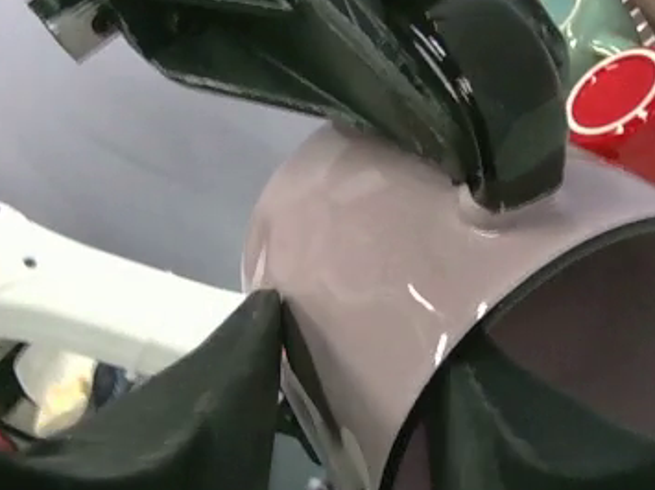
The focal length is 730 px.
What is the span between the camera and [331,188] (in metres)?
0.140

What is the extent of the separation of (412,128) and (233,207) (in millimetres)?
639

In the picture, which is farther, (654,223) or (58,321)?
(58,321)

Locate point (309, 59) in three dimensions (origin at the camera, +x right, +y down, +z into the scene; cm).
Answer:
(-0.3, -3.3, 12.9)

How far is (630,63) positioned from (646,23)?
167mm

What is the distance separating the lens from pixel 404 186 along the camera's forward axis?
127 millimetres

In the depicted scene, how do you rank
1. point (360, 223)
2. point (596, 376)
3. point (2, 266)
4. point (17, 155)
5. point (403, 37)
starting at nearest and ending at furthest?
1. point (403, 37)
2. point (360, 223)
3. point (596, 376)
4. point (2, 266)
5. point (17, 155)

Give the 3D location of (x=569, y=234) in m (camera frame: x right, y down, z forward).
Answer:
(0.036, -0.002, 0.106)

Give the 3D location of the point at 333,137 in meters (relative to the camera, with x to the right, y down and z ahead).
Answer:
(0.001, -0.022, 0.150)

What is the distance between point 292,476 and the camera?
61.9cm

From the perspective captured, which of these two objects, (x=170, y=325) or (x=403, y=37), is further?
(x=170, y=325)

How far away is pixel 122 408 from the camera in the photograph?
89 mm

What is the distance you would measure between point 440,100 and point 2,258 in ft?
1.143

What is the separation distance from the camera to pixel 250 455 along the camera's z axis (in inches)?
4.27

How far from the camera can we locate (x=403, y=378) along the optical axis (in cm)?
10.7

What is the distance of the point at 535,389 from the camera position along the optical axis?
0.303ft

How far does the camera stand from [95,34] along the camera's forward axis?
0.508ft

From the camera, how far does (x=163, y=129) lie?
68.0 centimetres

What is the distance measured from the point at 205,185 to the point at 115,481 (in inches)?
26.96

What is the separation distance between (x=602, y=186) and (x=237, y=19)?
76 mm

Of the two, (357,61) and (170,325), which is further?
(170,325)

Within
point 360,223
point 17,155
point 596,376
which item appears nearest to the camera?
point 360,223

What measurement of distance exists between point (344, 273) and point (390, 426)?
0.099 ft
